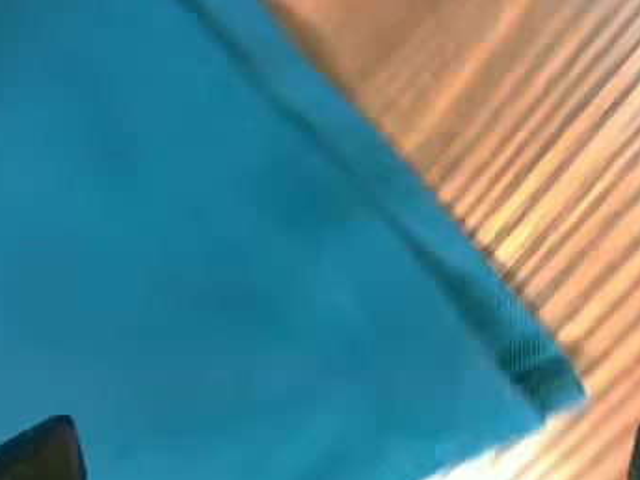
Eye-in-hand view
The camera sees the surface at x=426, y=131 at a depth of 5.2 inches.
Looking at the surface at x=415, y=469 and the surface at x=36, y=69, the camera sits closer to the surface at x=36, y=69.
Seen from the camera, the surface at x=397, y=2 lies at a depth of 4.9 inches.
The depth of the surface at x=421, y=36 is 5.0 inches.
Relative to the camera, the surface at x=175, y=79 sits at a depth of 5.3 inches.
From the lens, the surface at x=358, y=376 is about 6.1 inches away.
